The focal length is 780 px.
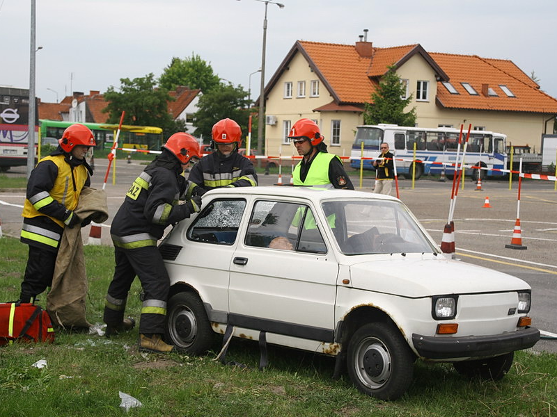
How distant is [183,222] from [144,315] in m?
0.94

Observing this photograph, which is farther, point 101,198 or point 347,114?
point 347,114

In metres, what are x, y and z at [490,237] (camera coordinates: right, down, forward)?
(4.31, 0.59, 15.93)

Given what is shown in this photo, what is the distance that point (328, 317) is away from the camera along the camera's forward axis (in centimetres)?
562

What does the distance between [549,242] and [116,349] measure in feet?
36.2

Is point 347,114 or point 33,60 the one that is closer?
point 33,60

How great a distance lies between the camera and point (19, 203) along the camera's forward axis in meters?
21.0

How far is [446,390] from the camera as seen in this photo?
18.3 feet

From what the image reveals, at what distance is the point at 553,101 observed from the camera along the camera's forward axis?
57883 millimetres

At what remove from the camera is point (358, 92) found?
5213 centimetres

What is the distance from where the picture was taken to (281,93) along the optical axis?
56.8m

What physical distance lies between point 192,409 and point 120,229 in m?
2.19

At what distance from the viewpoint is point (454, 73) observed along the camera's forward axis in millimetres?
57886

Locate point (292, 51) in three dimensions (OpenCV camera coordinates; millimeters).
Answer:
(948, -10969, 54524)

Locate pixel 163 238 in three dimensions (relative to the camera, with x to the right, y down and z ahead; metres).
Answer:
(-1.05, 0.28, 7.16)

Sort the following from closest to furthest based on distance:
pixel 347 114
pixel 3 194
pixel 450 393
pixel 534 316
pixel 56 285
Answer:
pixel 450 393 → pixel 56 285 → pixel 534 316 → pixel 3 194 → pixel 347 114

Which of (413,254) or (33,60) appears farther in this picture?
(33,60)

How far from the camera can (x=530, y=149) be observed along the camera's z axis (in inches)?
2066

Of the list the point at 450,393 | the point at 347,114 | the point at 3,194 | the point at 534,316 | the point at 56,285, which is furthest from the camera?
the point at 347,114

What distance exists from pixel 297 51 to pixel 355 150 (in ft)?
47.3

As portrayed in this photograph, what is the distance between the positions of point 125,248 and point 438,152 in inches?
1509

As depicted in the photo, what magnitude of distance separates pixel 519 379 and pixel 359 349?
4.67 ft

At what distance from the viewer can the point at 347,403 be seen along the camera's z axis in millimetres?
5208
